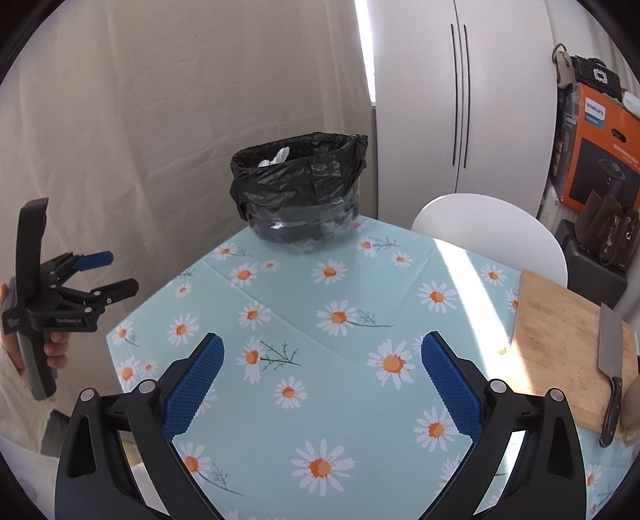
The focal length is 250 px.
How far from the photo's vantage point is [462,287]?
0.35 m

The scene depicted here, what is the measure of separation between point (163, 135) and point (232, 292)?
473 millimetres

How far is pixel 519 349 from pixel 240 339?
396 mm

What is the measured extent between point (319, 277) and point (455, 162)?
1.12 meters

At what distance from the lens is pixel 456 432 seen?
19.6 centimetres

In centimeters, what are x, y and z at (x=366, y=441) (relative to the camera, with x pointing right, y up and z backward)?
(5.1, -18.8, -21.2)

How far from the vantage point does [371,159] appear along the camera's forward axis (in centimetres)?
135.8

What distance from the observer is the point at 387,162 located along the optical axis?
133.9 centimetres

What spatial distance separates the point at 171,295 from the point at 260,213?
0.24 metres

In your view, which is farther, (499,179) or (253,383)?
(499,179)

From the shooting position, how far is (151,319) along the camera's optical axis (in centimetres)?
38.0

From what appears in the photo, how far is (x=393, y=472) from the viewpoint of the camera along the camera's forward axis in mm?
179

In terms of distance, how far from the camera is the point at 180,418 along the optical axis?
0.06 m

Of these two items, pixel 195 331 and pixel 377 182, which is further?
pixel 377 182

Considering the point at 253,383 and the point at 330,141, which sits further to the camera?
the point at 330,141

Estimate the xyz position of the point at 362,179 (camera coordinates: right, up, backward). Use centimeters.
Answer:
(24.6, 50.1, -134.1)

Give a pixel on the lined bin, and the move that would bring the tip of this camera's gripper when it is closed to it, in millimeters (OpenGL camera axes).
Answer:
(299,188), offset (-30, 153, -226)

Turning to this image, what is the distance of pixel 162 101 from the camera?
436 mm
